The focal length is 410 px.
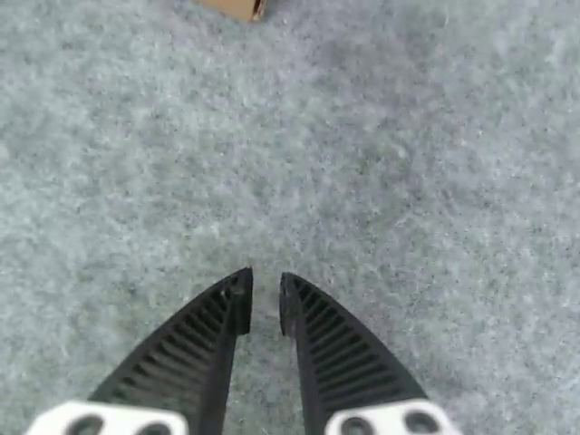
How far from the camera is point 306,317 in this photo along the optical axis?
4.15 inches

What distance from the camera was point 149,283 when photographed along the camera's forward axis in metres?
0.126

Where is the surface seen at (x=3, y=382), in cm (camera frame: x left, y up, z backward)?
(8.5, -4.7, -11.7)

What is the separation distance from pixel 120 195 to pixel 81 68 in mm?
41

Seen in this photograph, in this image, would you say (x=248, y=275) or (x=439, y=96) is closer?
(x=248, y=275)

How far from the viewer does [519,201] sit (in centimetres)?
15.5

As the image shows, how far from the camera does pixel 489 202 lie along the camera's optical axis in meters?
0.152

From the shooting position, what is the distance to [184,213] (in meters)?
0.130

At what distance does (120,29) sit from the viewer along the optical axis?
131 mm

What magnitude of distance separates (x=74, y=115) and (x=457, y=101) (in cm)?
13.0

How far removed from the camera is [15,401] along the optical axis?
0.117 meters

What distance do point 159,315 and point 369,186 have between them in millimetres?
81

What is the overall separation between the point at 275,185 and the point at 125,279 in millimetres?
55

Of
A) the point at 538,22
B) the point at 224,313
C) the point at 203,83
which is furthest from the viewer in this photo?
the point at 538,22

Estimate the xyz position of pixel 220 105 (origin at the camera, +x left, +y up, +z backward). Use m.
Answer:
(0.025, 0.037, -0.134)

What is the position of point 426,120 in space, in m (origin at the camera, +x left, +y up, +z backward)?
(-0.046, 0.035, -0.148)

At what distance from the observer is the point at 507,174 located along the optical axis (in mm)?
154

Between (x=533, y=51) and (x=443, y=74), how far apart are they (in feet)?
0.132

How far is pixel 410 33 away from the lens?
148mm

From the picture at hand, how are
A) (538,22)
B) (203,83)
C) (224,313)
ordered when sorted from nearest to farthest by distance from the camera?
(224,313)
(203,83)
(538,22)

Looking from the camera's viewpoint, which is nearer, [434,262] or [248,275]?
[248,275]

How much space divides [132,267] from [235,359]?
4.4 cm

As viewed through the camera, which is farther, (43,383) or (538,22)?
(538,22)
